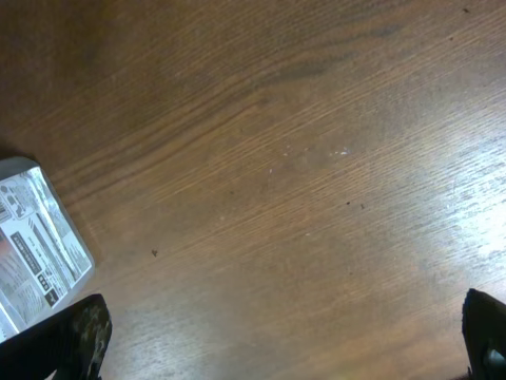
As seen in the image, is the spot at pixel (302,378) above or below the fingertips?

below

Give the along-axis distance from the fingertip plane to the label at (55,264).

about 11.9 centimetres

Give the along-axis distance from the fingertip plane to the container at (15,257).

about 10.0 centimetres

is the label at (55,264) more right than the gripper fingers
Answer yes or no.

no

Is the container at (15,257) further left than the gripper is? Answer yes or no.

yes

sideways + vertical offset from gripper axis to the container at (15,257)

left by 16.0 centimetres, down by 5.4 centimetres

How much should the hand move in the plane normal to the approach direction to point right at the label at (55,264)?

left by 15.1 centimetres, down by 7.4 centimetres

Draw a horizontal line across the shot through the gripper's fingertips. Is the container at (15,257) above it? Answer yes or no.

yes

